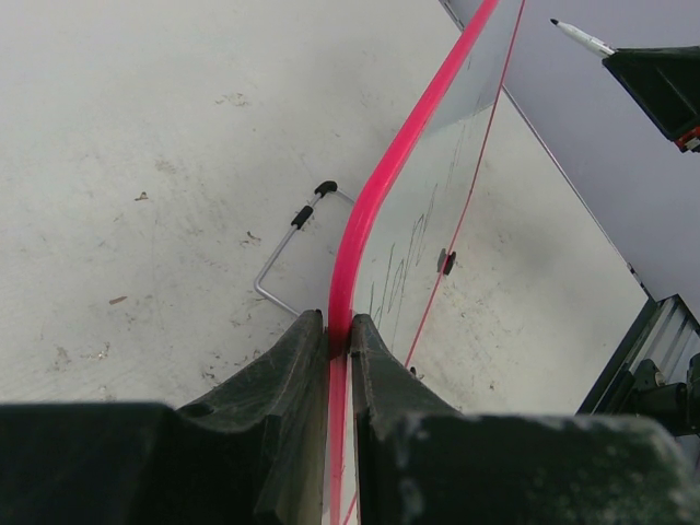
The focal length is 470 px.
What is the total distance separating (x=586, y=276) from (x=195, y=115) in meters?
0.57

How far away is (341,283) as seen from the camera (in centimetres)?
12.2

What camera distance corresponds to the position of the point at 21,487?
0.03 metres

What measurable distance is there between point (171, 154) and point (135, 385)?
0.20 metres

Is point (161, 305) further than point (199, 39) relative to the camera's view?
No

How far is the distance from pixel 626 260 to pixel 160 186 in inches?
31.15

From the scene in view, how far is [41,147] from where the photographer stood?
0.36m

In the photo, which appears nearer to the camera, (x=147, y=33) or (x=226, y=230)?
(x=226, y=230)

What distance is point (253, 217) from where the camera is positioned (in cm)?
43.0

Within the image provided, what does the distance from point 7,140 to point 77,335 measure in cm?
15.7

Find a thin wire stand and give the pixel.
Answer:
[272,259]

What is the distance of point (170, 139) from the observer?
1.373 feet

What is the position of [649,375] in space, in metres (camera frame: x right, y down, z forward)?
(0.413, 0.156, 0.641)

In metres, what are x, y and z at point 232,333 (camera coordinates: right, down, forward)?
(-0.093, 0.056, 0.375)

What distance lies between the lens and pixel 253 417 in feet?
0.23

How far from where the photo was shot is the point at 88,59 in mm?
409

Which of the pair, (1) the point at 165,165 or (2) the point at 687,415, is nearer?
(1) the point at 165,165

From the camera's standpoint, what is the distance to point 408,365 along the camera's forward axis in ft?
1.49
